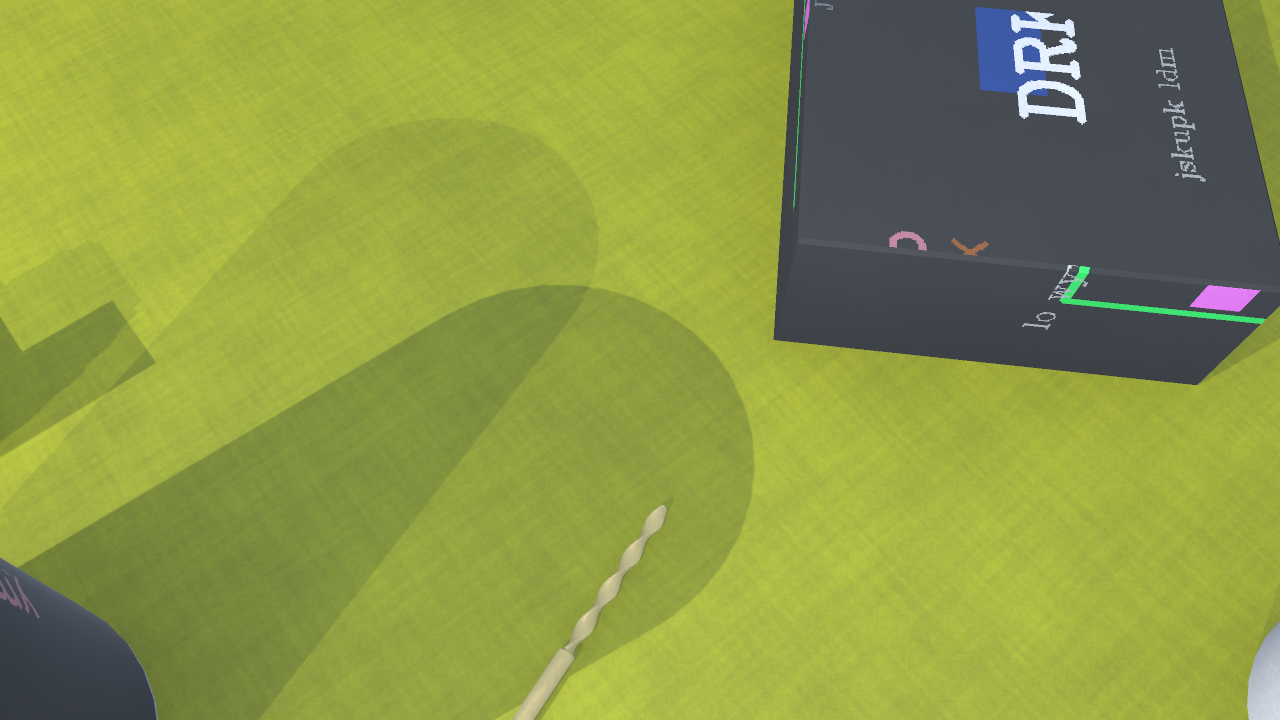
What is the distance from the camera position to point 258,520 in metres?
0.194

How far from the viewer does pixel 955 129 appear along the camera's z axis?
19.7 cm

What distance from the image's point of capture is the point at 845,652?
0.183 meters

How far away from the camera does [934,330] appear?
0.669ft

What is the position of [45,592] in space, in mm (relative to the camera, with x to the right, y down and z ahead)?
(-91, 36, 155)

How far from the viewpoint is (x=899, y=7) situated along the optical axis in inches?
8.42

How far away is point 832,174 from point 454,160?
9.3 cm

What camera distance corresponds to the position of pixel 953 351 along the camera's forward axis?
21.0cm

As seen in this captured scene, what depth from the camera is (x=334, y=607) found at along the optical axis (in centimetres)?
18.6

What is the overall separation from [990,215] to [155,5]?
0.214m

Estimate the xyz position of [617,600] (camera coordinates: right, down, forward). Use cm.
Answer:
(-0.4, 4.4, 18.8)

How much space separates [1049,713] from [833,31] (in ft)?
0.451

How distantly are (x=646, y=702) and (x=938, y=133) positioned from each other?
0.120m

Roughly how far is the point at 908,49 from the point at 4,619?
0.606ft

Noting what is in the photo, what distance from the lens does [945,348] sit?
20.9cm

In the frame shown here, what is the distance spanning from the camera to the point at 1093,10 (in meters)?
0.214

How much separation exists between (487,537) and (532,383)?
34 millimetres

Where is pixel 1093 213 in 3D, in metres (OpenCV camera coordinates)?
(0.084, -0.027, 0.188)
